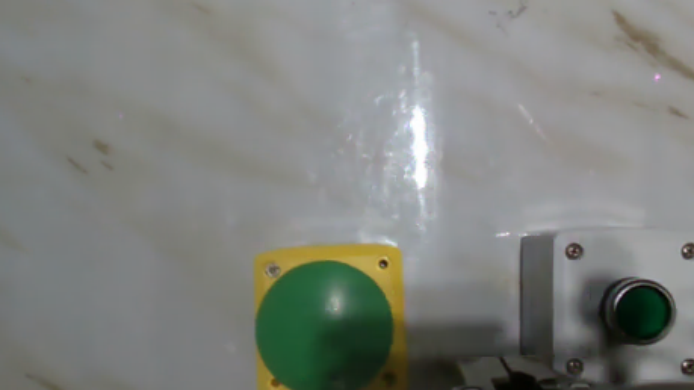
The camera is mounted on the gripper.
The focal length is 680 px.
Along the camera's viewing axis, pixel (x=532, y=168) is 15.0 inches out.
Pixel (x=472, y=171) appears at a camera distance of 15.1 inches.
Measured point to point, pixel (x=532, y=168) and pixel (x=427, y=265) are 3.2 inches apart.
